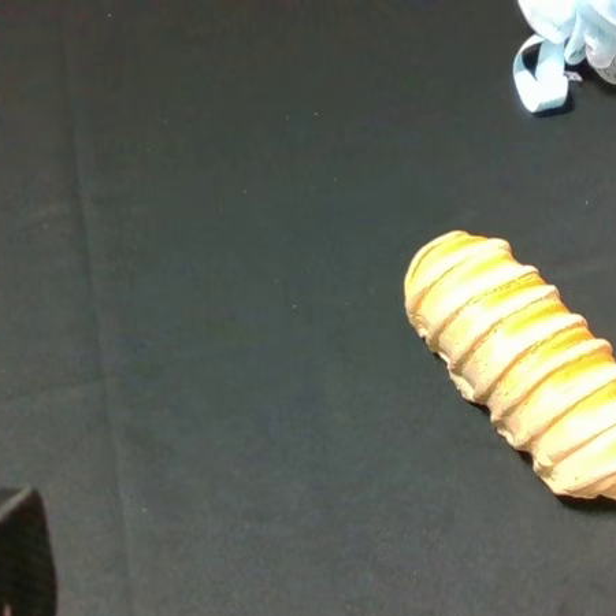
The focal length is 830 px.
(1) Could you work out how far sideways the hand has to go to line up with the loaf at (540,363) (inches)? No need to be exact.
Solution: I need to move sideways to line up with the loaf at (540,363), and the move is 3 inches to the right.
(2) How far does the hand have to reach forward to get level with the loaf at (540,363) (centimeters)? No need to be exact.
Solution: The loaf at (540,363) lies ahead of the gripper tips, along the gripper axis, by 22 centimeters.
